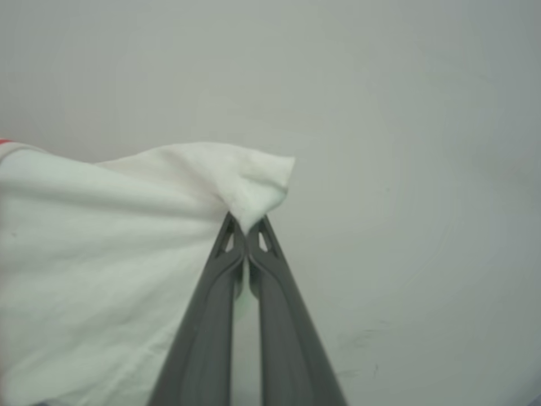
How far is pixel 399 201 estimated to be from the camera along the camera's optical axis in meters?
0.412

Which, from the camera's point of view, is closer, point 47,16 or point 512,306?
point 47,16

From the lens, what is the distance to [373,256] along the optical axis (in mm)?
443

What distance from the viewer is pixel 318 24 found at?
12.72 inches

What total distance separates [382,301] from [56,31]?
1.926 feet

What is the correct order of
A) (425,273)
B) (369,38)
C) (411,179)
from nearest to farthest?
(369,38), (411,179), (425,273)

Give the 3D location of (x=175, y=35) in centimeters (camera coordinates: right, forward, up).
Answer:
(-10.3, 28.6, 18.3)

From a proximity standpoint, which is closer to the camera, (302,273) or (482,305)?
(302,273)

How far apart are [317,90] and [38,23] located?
1.033 feet

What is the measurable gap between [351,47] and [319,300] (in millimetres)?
373

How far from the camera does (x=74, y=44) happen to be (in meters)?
0.265

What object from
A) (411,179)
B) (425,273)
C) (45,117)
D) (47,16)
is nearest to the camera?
(47,16)

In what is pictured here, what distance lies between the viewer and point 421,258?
46.2cm

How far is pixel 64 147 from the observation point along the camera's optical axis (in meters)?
0.306

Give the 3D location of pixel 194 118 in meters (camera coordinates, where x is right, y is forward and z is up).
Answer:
(-0.091, 0.319, 0.101)

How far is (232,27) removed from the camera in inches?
11.97

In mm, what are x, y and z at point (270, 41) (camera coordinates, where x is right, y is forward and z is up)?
(-1, 316, 188)

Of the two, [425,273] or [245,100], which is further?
[425,273]

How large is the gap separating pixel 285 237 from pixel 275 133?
150 millimetres

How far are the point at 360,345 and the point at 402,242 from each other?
0.213m

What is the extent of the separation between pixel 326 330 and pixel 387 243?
0.622ft

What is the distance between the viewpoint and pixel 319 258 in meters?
0.430

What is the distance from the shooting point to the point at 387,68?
35.1cm
